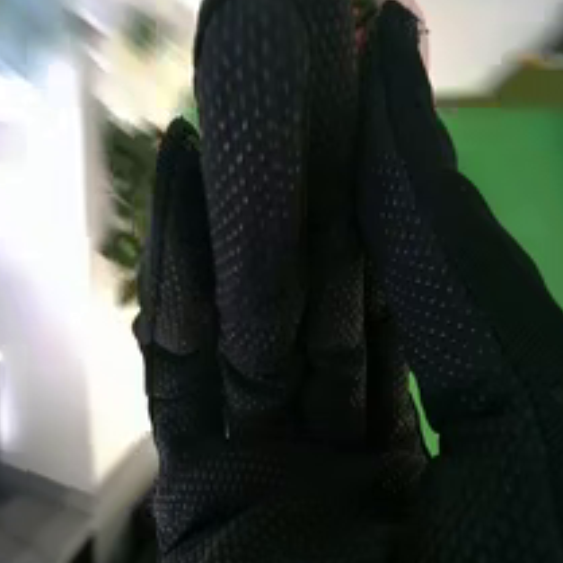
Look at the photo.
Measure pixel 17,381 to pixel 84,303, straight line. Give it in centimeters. ~91 cm
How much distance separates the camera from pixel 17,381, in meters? ~2.94 m
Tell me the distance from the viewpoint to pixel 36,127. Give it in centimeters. ~264 cm
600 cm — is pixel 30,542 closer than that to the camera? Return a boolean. True
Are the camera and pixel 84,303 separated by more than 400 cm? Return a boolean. False
